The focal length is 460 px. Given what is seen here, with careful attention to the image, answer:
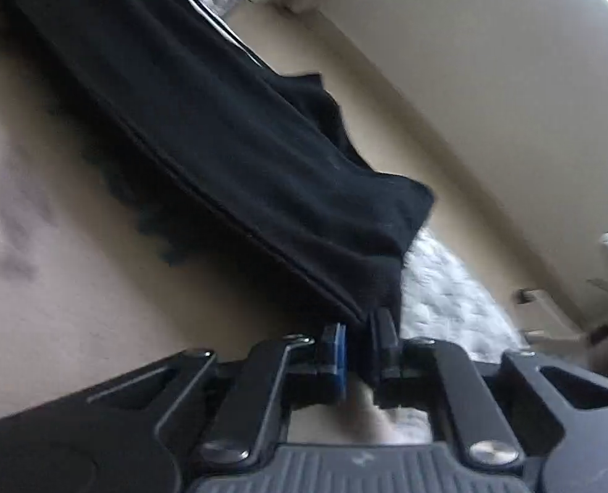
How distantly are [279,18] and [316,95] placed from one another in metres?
1.681

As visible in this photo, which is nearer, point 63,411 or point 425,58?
point 63,411

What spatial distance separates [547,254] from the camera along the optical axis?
1.919 metres

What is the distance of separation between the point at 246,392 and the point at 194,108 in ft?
0.431

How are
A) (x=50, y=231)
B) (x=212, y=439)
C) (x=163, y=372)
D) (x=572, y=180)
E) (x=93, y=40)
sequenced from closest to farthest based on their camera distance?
1. (x=212, y=439)
2. (x=163, y=372)
3. (x=50, y=231)
4. (x=93, y=40)
5. (x=572, y=180)

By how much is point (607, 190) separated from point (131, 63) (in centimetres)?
209.1

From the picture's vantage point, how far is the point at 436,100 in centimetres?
186.3

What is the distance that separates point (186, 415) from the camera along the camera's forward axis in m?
0.076

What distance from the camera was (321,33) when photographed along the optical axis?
191.6 cm

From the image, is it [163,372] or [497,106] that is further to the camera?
[497,106]

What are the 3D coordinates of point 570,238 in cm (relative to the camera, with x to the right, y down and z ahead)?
(121.0, -1.7, 185.0)

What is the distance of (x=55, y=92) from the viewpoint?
0.473 feet

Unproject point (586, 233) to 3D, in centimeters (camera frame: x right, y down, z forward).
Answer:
(128.0, -4.0, 180.8)

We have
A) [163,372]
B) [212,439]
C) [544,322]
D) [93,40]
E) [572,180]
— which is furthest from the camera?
[572,180]

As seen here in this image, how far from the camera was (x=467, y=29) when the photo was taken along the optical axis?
168.7cm

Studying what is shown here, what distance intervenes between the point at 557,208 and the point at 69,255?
6.869 feet

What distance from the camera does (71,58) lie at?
141mm

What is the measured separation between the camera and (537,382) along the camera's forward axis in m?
0.074

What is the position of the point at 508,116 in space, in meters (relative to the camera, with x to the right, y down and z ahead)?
(0.870, -0.551, 1.766)

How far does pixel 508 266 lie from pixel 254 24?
139.7 cm

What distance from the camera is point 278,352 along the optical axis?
0.312 ft

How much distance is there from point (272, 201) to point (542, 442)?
0.129 meters
